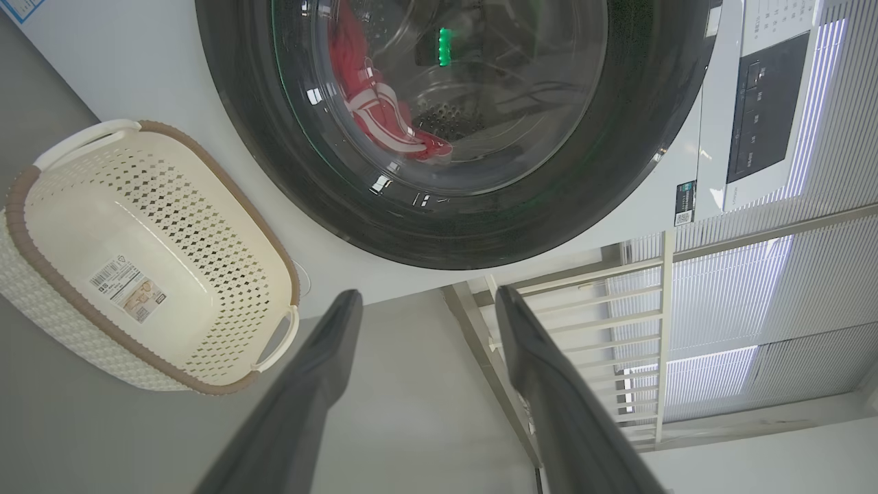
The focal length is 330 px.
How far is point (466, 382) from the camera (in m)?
1.691
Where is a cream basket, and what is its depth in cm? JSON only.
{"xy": [147, 272], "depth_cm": 44.3}
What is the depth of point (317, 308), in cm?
60.1
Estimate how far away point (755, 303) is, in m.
1.880
